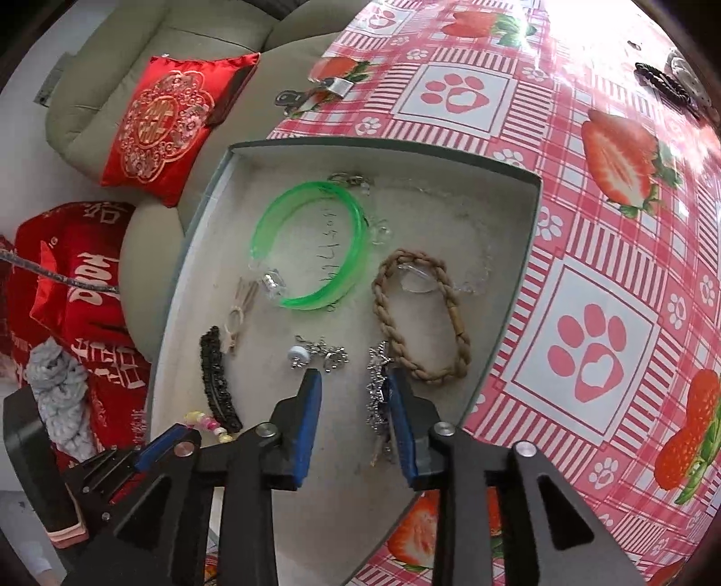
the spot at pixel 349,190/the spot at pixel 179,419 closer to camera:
spot at pixel 349,190
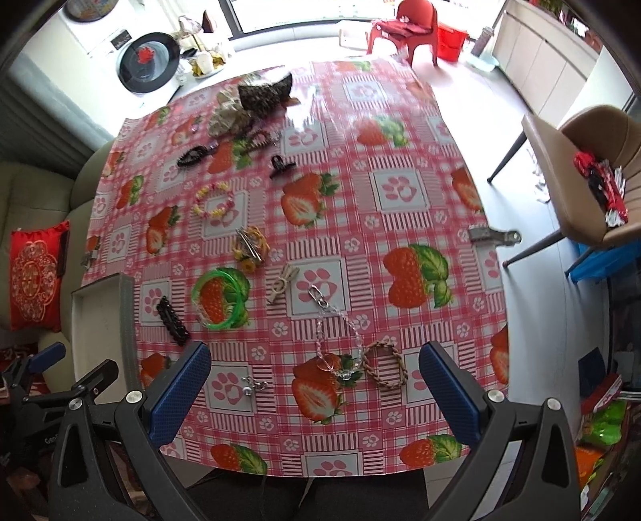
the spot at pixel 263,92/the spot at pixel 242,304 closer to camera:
spot at pixel 242,304
